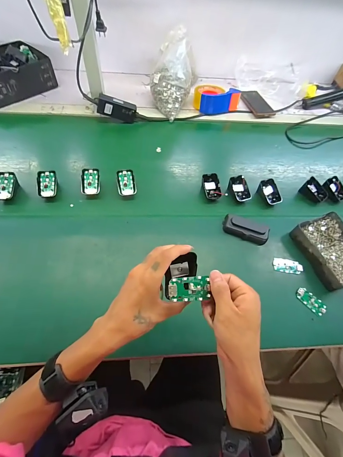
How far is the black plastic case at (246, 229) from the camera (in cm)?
57.1
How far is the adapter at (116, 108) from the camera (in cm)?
73.5
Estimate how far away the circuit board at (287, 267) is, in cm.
54.5
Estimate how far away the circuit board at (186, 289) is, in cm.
31.2
